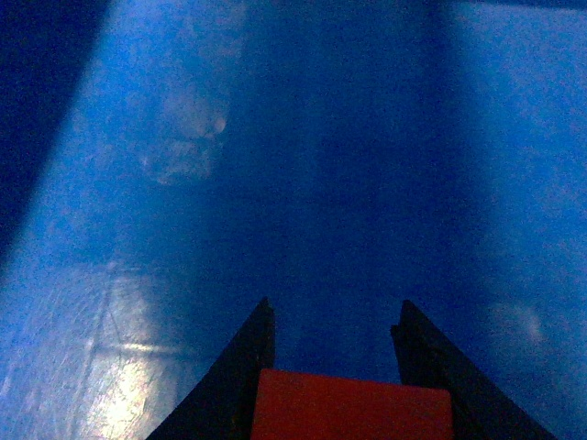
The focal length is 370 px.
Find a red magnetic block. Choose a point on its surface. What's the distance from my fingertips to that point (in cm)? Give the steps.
Where the fingertips would meet: at (333, 310), depth ≈ 10.1 cm
Red magnetic block: at (300, 405), depth ≈ 6.4 cm
Ahead = object depth − fingertip depth = 6.4 − 10.1 = -3.7 cm
Right of the fingertips ≈ -0.9 cm
Down from the fingertips ≈ 0.8 cm
Straight-line distance = √(ahead² + right² + down²) = √((-3.7)² + (-0.9)² + 0.8²) = 3.9 cm
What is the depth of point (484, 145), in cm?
16.5
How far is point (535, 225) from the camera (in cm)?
15.1
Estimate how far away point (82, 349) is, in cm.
13.0
